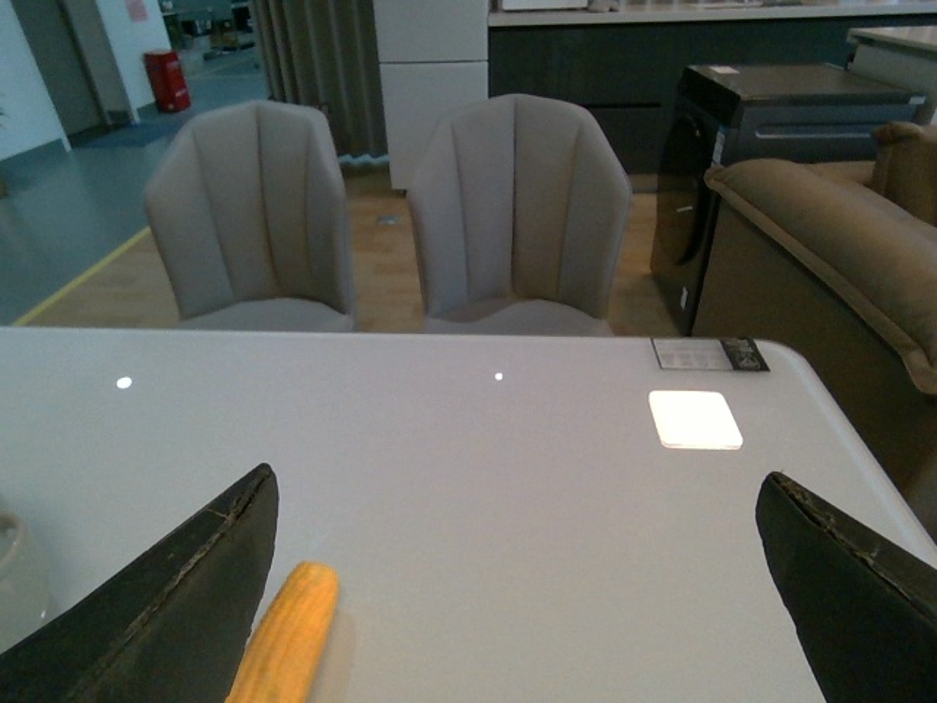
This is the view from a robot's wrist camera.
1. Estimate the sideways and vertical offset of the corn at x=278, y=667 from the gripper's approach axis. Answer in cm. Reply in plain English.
The alignment correction needed for the corn at x=278, y=667 in the end effector's frame is 12.8 centimetres to the left and 28.1 centimetres down.
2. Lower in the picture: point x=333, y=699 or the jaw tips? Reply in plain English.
Point x=333, y=699 is lower in the picture.
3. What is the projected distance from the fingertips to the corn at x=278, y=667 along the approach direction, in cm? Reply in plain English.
The approach depth from the fingertips to the corn at x=278, y=667 is about 14.1 centimetres.
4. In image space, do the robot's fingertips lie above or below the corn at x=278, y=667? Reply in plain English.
In the camera image, the robot's fingertips are above the corn at x=278, y=667.
